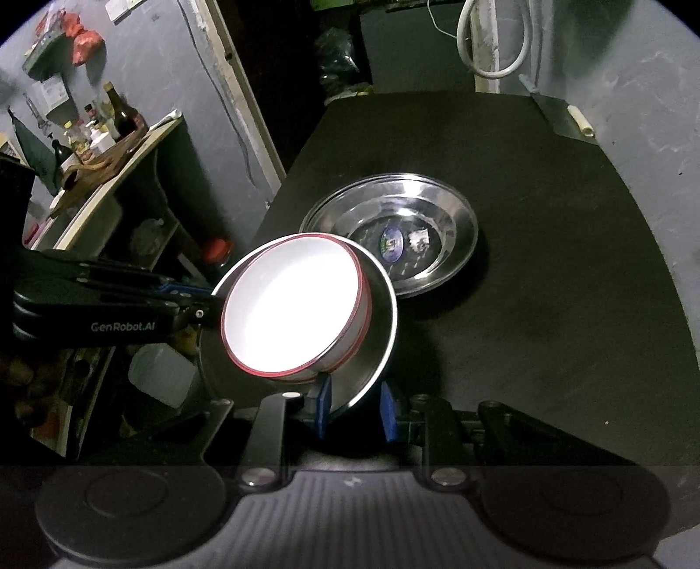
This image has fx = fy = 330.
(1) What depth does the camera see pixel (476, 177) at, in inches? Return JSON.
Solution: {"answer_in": 13.9}
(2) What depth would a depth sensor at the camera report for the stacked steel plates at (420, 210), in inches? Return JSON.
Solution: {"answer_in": 12.2}
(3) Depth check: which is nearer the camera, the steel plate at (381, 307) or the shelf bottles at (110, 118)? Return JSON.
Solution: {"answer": "steel plate"}
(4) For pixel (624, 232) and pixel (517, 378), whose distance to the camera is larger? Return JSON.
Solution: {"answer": "pixel (624, 232)"}
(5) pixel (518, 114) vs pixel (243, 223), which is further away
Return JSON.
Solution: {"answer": "pixel (243, 223)"}
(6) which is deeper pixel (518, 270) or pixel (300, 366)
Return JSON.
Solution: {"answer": "pixel (518, 270)"}
